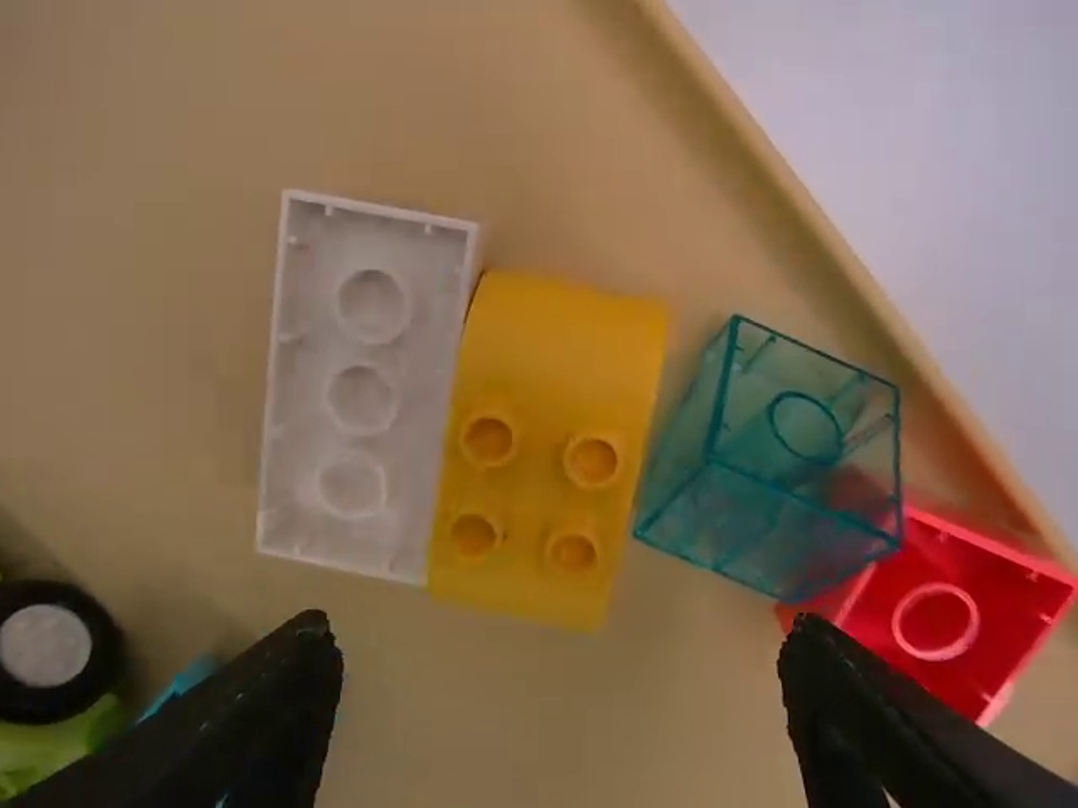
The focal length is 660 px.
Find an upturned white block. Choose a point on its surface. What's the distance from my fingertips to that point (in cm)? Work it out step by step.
Where the fingertips would meet: pixel (556, 649), depth ≈ 9.5 cm
Upturned white block: pixel (364, 388), depth ≈ 11.1 cm
Forward = object depth - fingertip depth = 11.1 - 9.5 = 1.6 cm
Right of the fingertips ≈ -3.2 cm
Down from the fingertips ≈ -3.8 cm
Straight-line distance = sqrt(forward^2 + right^2 + down^2) = sqrt(1.6^2 + (-3.2)^2 + (-3.8)^2) = 5.2 cm
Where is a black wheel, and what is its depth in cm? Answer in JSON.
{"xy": [49, 653], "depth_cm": 12.6}
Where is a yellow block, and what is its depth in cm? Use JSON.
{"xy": [544, 453], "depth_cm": 10.2}
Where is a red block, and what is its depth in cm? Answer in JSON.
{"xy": [947, 615], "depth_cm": 10.6}
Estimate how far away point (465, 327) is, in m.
0.10
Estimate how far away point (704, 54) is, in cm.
10.7
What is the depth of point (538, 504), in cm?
10.4
